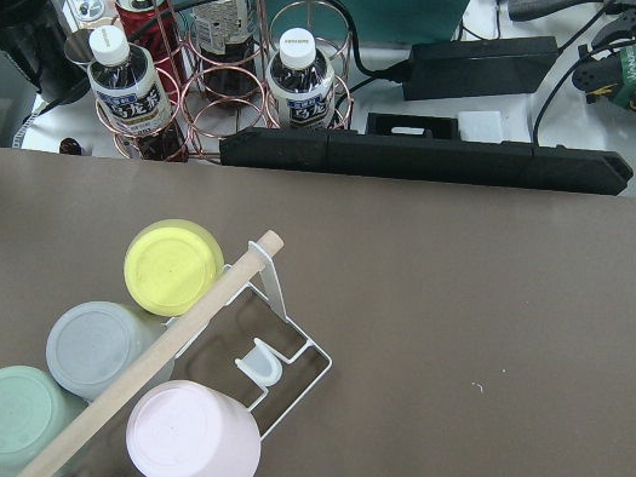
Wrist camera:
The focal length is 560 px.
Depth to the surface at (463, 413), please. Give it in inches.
18.8

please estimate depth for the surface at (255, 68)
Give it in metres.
0.667

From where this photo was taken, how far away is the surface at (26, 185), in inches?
21.5

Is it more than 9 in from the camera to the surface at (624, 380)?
Yep.

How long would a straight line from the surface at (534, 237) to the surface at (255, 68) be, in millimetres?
366

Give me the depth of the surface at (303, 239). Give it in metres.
0.533

